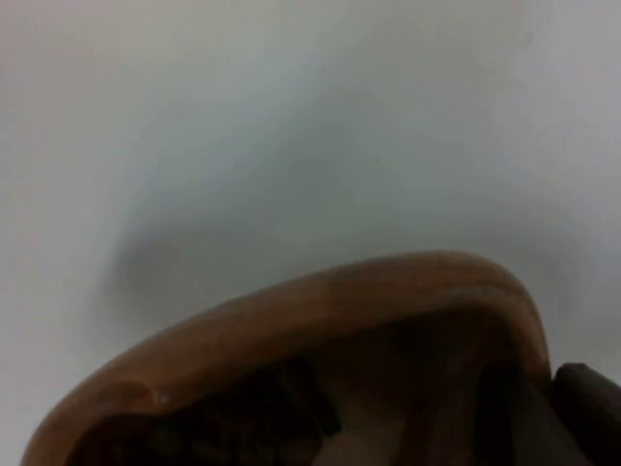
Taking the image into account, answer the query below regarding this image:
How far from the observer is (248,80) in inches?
5.61

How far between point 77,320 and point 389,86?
0.094 meters

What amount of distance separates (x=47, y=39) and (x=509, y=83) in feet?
0.366

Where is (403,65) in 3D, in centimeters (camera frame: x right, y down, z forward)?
(2.3, -4.6, 14.7)

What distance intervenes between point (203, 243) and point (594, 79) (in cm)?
10.8

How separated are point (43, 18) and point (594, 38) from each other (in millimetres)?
135

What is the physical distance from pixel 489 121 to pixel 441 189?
2.1 centimetres

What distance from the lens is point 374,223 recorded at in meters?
0.149

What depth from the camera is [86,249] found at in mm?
140

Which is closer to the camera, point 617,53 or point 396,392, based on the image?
point 396,392

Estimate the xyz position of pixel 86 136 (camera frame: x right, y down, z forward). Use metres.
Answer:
(-0.052, -0.026, 0.138)

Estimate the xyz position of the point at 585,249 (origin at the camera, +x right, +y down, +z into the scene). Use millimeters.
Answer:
(72, 0, 156)

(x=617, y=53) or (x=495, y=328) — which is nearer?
(x=495, y=328)

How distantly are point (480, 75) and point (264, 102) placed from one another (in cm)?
5.5

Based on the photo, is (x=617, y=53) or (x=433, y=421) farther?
(x=617, y=53)

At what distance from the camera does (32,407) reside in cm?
14.1

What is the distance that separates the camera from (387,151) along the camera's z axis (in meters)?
0.148

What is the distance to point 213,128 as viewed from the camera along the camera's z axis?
142 millimetres

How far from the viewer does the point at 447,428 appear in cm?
12.9

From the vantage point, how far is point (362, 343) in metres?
0.128

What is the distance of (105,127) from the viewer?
0.455ft
